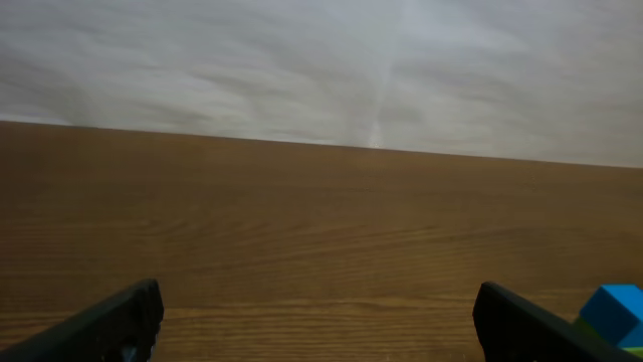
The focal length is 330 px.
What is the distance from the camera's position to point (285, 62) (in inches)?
22.41

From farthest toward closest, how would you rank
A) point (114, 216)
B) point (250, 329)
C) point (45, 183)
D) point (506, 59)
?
point (506, 59), point (45, 183), point (114, 216), point (250, 329)

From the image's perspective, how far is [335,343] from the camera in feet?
0.916

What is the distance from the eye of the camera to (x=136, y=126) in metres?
0.582

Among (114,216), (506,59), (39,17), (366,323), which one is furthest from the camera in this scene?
(506,59)

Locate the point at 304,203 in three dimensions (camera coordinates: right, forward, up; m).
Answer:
(-0.013, 0.463, -0.031)

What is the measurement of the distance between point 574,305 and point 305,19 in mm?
541

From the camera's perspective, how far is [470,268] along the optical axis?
39.3 centimetres

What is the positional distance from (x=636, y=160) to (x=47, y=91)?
1301mm

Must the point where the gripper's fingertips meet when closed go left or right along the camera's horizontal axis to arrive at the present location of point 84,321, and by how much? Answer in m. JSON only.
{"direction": "left", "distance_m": 0.051}

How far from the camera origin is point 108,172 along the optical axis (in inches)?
17.97

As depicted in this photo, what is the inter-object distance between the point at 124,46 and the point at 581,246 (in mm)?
765

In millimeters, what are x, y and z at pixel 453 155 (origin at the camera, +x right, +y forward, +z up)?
(309, 719, 59)

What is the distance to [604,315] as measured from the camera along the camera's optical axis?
21.7cm

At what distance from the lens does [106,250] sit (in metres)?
0.331

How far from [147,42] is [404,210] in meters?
0.484

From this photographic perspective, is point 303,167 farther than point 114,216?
Yes

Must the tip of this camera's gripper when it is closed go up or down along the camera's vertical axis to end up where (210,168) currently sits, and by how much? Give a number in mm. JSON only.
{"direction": "up", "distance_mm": 57}

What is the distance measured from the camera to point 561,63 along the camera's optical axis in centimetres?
64.9

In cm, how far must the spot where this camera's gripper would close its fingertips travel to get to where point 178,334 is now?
22.1

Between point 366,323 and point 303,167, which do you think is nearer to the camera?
point 366,323

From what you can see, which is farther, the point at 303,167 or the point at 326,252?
the point at 303,167

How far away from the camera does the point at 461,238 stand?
17.57 inches

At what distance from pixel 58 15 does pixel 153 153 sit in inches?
9.39

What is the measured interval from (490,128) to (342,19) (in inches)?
15.88

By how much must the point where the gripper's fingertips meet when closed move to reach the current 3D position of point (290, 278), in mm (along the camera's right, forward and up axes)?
(-24, 241, -64)

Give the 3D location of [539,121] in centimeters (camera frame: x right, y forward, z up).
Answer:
(49.8, 71.5, 13.4)
